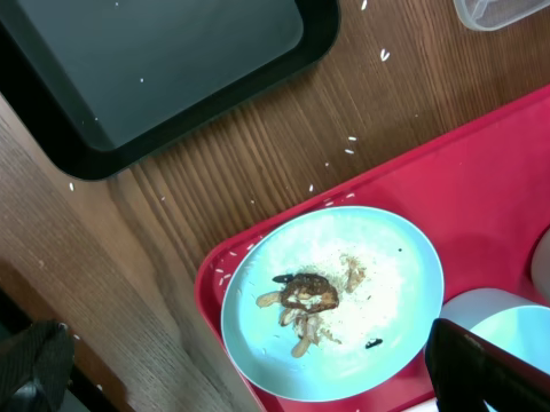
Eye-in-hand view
### Could you check if the red tray at (484,184) is to the left or right of the black tray at (92,148) in this image?
Right

### Assuming the light blue plate at (325,377) stays put, should the red tray at (484,184) be carried down or up in the picture to reach it?
Down

### To bring the light blue plate at (325,377) to the red tray at (484,184), should the robot move it toward the left or the right side of the image?
Right

### Looking at the picture, is the black tray at (92,148) down or up from the light blue plate at (325,377)? Just say which.
Up

### Is it true that advancing the gripper 20 in would make its fingertips undershoot the red tray at (484,184)? Answer yes or no.
No

